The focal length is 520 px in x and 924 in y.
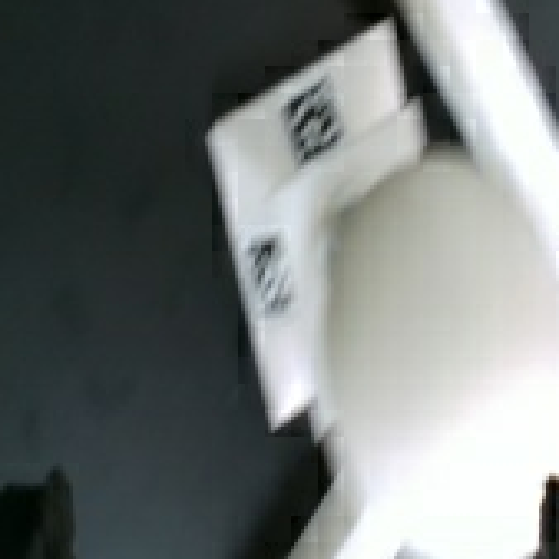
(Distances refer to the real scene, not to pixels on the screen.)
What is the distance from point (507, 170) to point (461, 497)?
146 millimetres

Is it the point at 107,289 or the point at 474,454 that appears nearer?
the point at 474,454

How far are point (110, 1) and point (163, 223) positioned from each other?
0.192 ft

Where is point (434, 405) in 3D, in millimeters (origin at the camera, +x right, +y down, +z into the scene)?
(33, 15, 112)

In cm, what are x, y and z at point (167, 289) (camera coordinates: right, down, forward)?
(-5.2, 0.3, 24.1)

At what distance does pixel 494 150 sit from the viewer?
23.4 centimetres

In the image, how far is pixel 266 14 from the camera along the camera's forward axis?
9.16 inches

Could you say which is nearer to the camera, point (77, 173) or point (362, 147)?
point (362, 147)

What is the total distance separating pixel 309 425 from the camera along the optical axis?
258 millimetres

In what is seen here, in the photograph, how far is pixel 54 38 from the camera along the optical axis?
0.22 metres

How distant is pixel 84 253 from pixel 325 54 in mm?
121

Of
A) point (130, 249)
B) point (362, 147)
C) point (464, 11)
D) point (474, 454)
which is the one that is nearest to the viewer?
point (474, 454)

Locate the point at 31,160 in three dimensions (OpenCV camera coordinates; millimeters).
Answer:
(-108, -29, 226)

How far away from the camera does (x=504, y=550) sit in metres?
0.11

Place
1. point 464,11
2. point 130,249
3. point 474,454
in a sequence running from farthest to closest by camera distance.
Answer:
point 130,249
point 464,11
point 474,454

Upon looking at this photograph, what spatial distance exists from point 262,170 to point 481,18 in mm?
97

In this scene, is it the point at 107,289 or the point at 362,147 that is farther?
the point at 107,289

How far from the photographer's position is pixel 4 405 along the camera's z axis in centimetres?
23.7

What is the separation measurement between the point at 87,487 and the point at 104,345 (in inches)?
1.57

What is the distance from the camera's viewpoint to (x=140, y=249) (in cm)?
23.7

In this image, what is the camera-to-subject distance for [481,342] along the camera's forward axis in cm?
11.3

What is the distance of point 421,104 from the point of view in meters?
0.25
